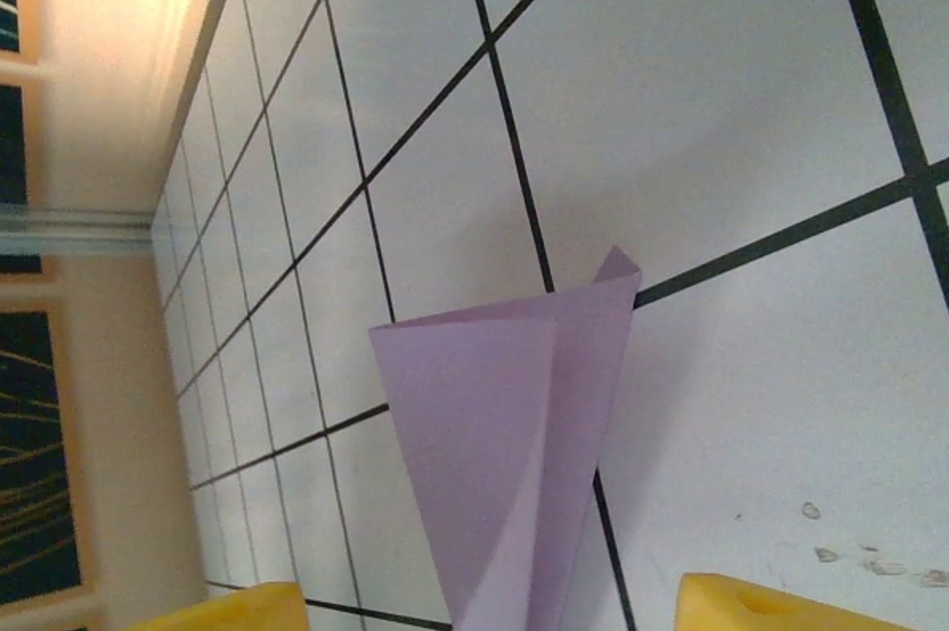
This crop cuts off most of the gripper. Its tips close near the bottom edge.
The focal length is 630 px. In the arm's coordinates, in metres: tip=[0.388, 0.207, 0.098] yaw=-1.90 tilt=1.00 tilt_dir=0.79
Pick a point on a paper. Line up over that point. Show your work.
Paper: pixel (500, 389)
Spot straight below the gripper: (791, 507)
Error right in the picture ≈ -0.085 m
Error up in the picture ≈ 0.022 m
Picture right, in the arm's axes = (cos(yaw), sin(yaw)) = (cos(-1.90), sin(-1.90)) = (-0.323, -0.946)
Picture up, in the arm's axes = (-sin(yaw), cos(yaw)) = (0.946, -0.323)
Move = error right · picture right + error up · picture up = -0.085 · (-0.323, -0.946) + 0.022 · (0.946, -0.323) = (0.048, 0.073) m
New position = tip + move = (0.388, 0.207) + (0.048, 0.073) = (0.436, 0.280) m
Length of the move = √(0.048² + 0.073²) = 0.087 m
Lined up to begin with (within 0.02 m)? 0.087 ≥ 0.02, so no
